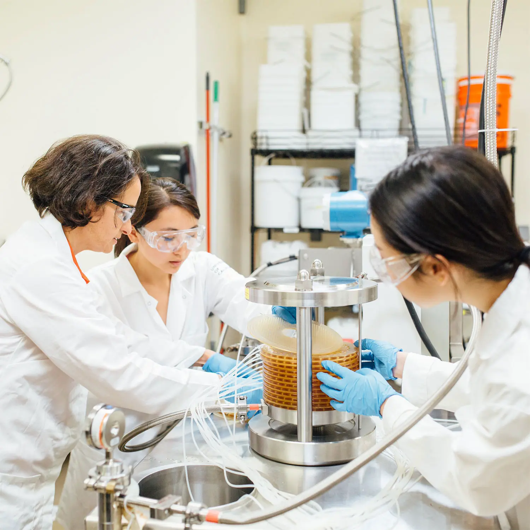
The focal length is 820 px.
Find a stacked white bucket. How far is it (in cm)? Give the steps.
Location: (429, 74)
Opposite edges: (433, 145), (434, 9)
Size in pixels = sqrt((434 - 433)^2 + (145 - 9)^2) = 136 px
True size ≈ 63.1 cm
Distance = focal length * true size / size in pixels = 820 * 63.1 / 136 = 380.5 cm
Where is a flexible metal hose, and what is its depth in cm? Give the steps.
Location: (371, 451)
Opposite edges: (224, 523), (481, 324)
Size in pixels = sqrt((481 - 224)^2 + (523 - 324)^2) = 325 px
True size ≈ 57.0 cm
Distance = focal length * true size / size in pixels = 820 * 57.0 / 325 = 143.8 cm
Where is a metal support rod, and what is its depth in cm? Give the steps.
Location: (305, 374)
Opposite edges: (304, 307), (306, 441)
Size in pixels = sqrt((306 - 304)^2 + (441 - 307)^2) = 134 px
True size ≈ 27.6 cm
Distance = focal length * true size / size in pixels = 820 * 27.6 / 134 = 168.9 cm
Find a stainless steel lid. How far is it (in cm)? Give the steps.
Location: (312, 292)
Opposite edges: (245, 292), (377, 291)
Size in pixels = sqrt((377 - 245)^2 + (292 - 291)^2) = 132 px
True size ≈ 27.2 cm
Distance = focal length * true size / size in pixels = 820 * 27.2 / 132 = 169.0 cm
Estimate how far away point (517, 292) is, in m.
1.493
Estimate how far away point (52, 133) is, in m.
3.633
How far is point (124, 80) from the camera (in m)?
3.552
